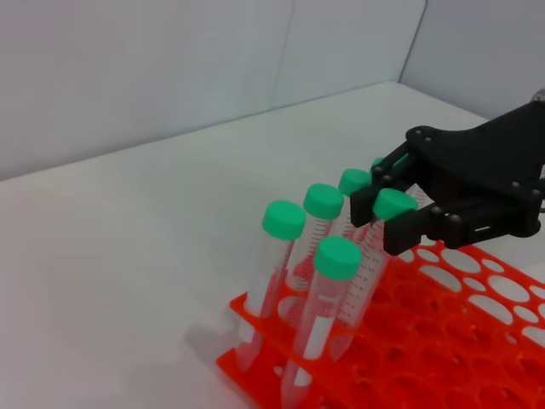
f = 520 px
I'm trying to tell which is farther from the camera, the spot at pixel 477,111 or the spot at pixel 502,345. the spot at pixel 477,111
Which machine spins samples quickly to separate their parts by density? A centrifuge
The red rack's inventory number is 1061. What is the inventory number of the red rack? The red rack's inventory number is 1061.
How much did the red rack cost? I can't tell the rack's price from the photo.
What's the camera's distance to the spot at pixel 326,209? (in millimeters) It's about 275 millimeters away.
Estimate the camera's range to the spot at pixel 463,156. (in millimeters) Around 274 millimeters.
From where the camera is, is the rack at 460,341 the more distant one compared to the spot at pixel 116,130? Return a boolean. False
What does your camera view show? Your black gripper is at one of several clear tubes with green caps, which stand in a red rack with round holes on a white surface.
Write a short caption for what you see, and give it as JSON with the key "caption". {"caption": "A black gripper at a green-capped tube in a red rack on a white surface"}
